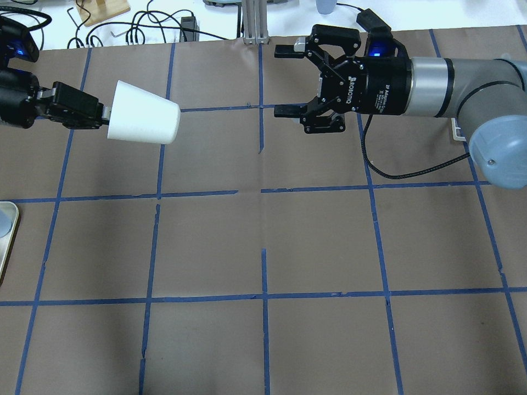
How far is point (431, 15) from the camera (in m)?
1.184
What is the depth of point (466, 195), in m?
0.855
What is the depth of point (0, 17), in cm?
46.0
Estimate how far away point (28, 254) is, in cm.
85.6
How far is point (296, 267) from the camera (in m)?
0.805
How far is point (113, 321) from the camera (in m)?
0.778
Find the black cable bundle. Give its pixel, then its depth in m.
(149, 12), 1.247 m
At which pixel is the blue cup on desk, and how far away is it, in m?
(325, 7), 1.187 m
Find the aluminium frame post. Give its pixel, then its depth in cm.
(254, 11), 97.0 cm
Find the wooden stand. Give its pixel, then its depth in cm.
(99, 10), 125.8 cm
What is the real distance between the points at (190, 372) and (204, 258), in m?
0.224
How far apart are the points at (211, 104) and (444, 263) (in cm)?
66.2
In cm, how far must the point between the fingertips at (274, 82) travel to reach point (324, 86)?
6.8
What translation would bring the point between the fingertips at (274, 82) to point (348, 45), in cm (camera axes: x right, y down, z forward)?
8.5, -2.6, -6.2
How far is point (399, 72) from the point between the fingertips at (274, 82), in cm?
15.9
